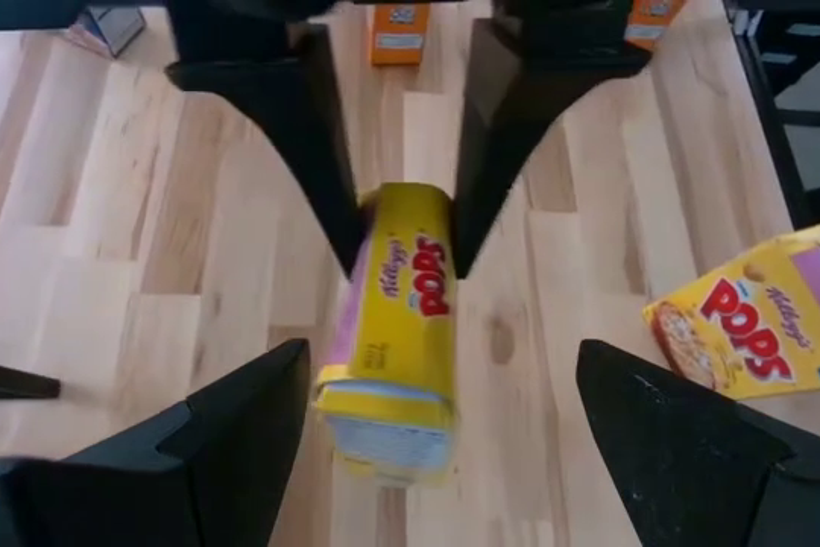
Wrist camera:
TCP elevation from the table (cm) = 20.9
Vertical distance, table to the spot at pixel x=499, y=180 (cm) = 20.7
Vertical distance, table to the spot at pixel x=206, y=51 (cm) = 23.5
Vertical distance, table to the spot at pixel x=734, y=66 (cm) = 0.0
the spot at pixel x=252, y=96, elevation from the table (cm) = 22.8
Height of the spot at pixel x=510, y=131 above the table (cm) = 22.1
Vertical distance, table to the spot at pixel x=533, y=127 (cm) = 22.2
